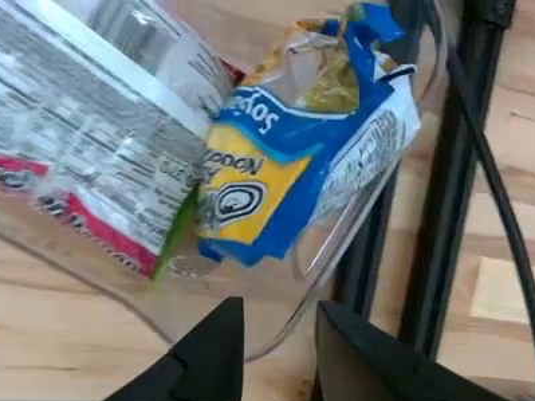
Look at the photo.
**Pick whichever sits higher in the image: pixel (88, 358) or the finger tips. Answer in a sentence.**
In the image, the finger tips appear higher than pixel (88, 358).

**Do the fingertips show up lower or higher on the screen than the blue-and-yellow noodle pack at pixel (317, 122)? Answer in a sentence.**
The fingertips are lower in the image.

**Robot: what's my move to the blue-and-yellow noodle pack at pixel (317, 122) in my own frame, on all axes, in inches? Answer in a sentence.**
Head 0.7 inches to the right, 1.6 inches up and 2.9 inches forward.

